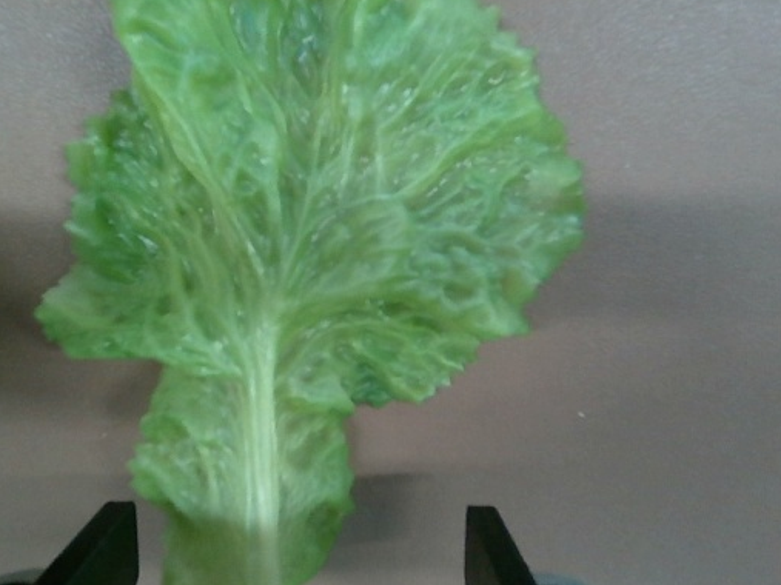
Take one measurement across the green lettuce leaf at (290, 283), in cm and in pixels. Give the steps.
Physical span ≈ 10.9 cm
Edges: (72, 145), (446, 382)
Span in the image = √((446 - 72)² + (382 - 145)²) = 443 px
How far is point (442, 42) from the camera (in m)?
0.127
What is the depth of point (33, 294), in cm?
14.9
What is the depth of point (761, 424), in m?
0.168
